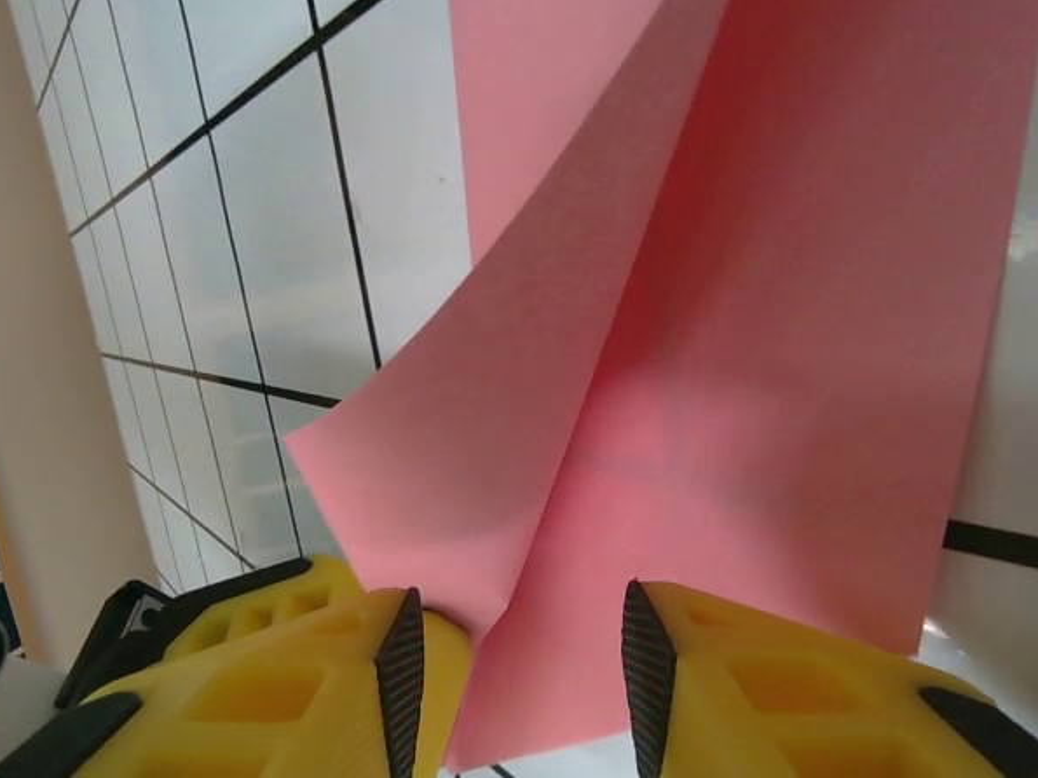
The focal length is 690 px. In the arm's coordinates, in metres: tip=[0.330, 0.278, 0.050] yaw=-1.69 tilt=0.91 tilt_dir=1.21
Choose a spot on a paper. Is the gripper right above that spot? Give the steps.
Paper: at (759, 454)
Spot straight below the gripper: (697, 530)
Error right in the image ≈ 0.011 m
Error up in the image ≈ 0.017 m
Image right, in the arm's axes = (cos(yaw), sin(yaw)) = (cos(-1.69), sin(-1.69)) = (-0.119, -0.993)
Image up, in the arm's axes = (-sin(yaw), cos(yaw)) = (0.993, -0.119)
Move = error right × image right + error up × image up = 0.011 × (-0.119, -0.993) + 0.017 × (0.993, -0.119) = (0.016, -0.013) m
Goal = tip + move = (0.330, 0.278) + (0.016, -0.013) = (0.346, 0.265) m
Length of the move = √(0.016² + (-0.013)²) = 0.021 m
Lined up (within 0.02 m)? 0.021 ≥ 0.02, so no
